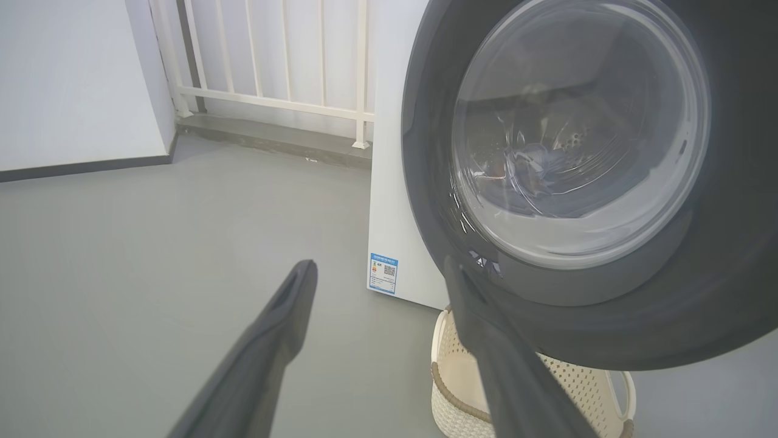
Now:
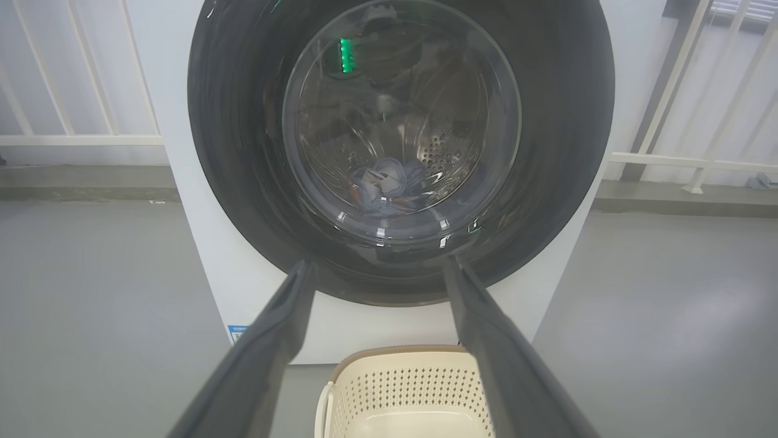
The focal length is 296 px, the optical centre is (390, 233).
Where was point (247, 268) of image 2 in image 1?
[398, 211]
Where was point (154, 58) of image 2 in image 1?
[386, 46]
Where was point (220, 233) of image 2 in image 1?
[389, 180]
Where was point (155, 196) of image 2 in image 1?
[310, 155]
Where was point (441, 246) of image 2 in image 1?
[566, 226]
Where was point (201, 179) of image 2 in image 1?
[390, 137]
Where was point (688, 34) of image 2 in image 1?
out of view
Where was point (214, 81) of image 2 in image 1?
[427, 66]
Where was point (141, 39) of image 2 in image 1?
[382, 32]
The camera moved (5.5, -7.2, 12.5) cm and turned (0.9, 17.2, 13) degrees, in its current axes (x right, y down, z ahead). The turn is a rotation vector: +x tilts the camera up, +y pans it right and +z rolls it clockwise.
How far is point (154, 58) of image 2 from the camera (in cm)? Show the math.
Match in image 1: (386, 46)
Lens distortion: too large to triangulate
Estimated depth ~ 31.3 cm
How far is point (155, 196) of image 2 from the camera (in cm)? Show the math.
Match in image 1: (310, 155)
Lens distortion: too large to triangulate
Estimated depth ~ 117.9 cm
